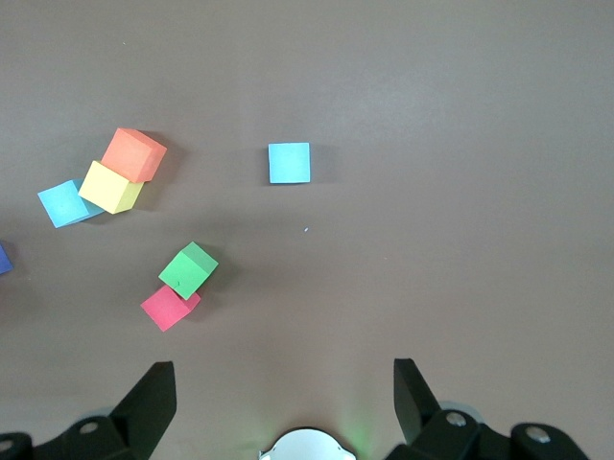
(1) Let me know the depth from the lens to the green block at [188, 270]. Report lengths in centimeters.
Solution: It's 58.9 centimeters away.
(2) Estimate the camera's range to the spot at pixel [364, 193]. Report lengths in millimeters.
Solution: The spot at pixel [364, 193] sits about 620 millimeters away.
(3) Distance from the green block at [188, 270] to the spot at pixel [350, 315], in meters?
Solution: They're about 0.291 meters apart.
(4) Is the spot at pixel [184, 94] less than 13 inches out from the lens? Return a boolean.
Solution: false
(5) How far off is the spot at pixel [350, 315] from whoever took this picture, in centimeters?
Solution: That's 66.6 centimeters.
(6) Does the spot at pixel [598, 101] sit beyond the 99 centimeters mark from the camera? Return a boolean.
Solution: false
